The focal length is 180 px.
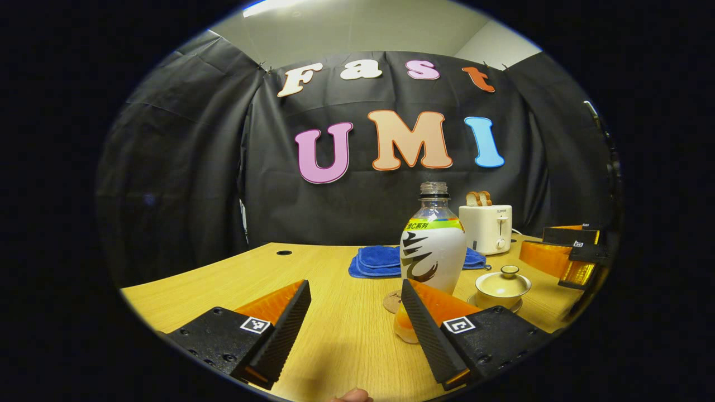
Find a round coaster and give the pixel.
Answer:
(391, 302)

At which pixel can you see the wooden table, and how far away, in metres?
(335, 335), 0.153 metres

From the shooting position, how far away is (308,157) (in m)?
0.67

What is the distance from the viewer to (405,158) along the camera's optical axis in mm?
640

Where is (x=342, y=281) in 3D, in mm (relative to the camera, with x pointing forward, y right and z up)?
(316, -29, -169)

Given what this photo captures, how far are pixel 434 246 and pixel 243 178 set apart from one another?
82.0 centimetres

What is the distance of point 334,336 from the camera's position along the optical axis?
15.1 centimetres

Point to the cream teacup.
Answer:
[501,285]

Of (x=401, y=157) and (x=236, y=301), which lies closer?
(x=236, y=301)

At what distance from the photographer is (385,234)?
651 mm

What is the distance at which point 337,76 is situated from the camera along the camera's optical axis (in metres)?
0.69

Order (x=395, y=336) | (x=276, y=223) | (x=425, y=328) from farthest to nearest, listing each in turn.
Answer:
(x=276, y=223) > (x=395, y=336) > (x=425, y=328)

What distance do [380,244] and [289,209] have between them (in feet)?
1.28

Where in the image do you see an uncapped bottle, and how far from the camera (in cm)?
(433, 245), 13.4 cm

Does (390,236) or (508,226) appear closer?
(508,226)

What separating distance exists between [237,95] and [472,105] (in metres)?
1.23

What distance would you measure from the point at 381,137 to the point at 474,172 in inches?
16.66

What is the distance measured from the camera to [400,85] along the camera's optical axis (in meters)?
0.66

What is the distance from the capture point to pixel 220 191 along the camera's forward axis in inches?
22.91

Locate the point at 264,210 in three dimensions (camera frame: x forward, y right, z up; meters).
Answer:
(0.672, -0.387, -0.025)

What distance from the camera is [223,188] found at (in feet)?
1.93
